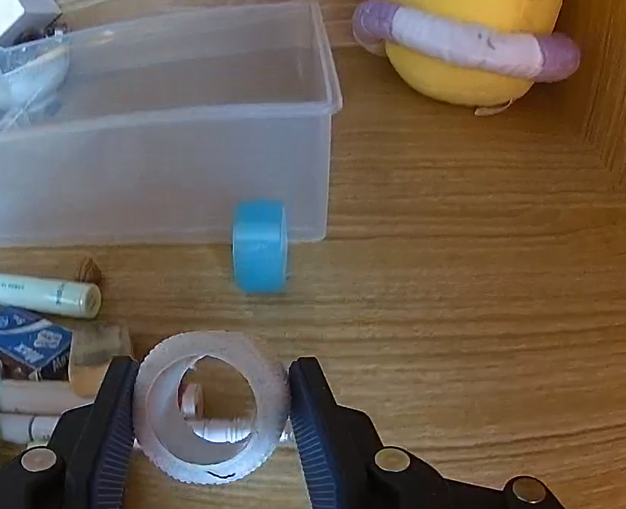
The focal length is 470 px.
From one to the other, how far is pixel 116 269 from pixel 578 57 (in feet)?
1.00

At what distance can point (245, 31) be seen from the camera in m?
0.29

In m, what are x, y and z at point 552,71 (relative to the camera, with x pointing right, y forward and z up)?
(0.143, 0.231, 0.102)

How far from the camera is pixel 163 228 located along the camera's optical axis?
0.705 feet

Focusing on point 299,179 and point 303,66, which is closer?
point 299,179

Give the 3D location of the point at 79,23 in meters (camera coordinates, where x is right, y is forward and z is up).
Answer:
(-0.214, 0.369, 0.226)

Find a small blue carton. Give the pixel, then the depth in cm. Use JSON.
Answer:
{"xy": [26, 341], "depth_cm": 16.6}

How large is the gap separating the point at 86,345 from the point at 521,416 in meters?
0.17

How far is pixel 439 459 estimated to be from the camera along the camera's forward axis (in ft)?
0.48

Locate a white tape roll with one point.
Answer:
(212,413)

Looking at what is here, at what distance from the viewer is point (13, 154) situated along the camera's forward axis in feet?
0.57

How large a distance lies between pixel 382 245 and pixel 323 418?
0.457 feet

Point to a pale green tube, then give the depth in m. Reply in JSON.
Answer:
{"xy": [17, 290], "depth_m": 0.185}

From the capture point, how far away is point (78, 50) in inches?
11.28

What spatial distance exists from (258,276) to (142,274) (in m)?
0.07

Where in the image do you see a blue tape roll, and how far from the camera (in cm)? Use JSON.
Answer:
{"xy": [259, 245], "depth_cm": 17.8}

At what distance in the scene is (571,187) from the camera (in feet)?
0.83

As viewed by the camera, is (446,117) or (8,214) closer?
(8,214)

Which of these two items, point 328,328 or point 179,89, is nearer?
point 328,328

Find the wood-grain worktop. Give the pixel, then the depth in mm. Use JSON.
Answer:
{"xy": [447, 330], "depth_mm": 186}

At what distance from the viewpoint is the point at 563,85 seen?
1.022 feet

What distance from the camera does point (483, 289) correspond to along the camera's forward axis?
201 mm
